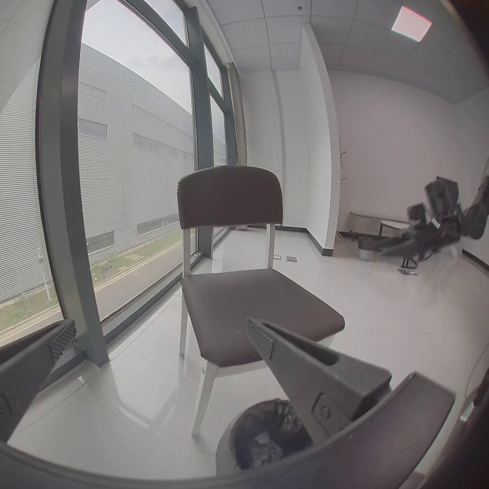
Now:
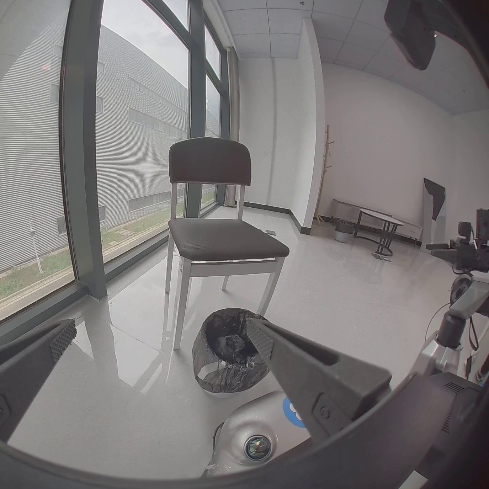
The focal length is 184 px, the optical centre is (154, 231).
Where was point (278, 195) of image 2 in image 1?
[292, 213]
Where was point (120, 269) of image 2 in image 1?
[123, 325]
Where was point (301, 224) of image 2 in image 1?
[322, 245]
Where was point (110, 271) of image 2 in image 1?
[111, 330]
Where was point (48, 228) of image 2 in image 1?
[31, 288]
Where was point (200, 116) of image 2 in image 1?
[206, 138]
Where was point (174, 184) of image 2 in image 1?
[187, 228]
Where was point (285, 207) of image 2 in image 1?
[301, 226]
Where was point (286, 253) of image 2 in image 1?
[341, 324]
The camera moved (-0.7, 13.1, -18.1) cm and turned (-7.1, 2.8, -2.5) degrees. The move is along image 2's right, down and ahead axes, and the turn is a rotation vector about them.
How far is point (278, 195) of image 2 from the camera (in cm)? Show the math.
Match in image 1: (292, 213)
Lens distortion: too large to triangulate
Estimated depth ≈ 292.4 cm
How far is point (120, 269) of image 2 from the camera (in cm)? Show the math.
Match in image 1: (123, 325)
Lens distortion: too large to triangulate
Estimated depth ≈ 114.4 cm
